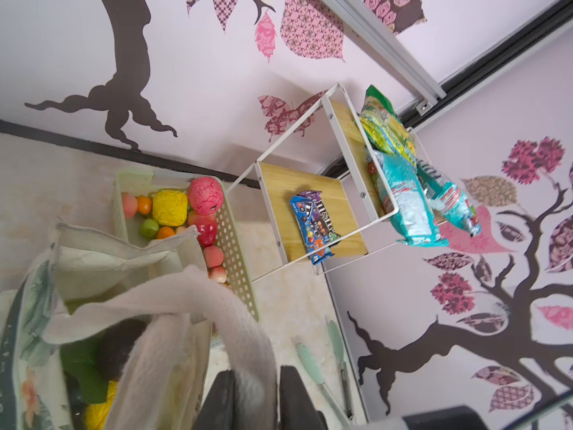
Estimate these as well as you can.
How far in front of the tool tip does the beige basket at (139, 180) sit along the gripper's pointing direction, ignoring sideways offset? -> 399 mm
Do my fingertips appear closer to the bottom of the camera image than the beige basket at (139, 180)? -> yes
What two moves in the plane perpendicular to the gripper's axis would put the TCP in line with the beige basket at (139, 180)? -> 194 mm left; 50 mm down
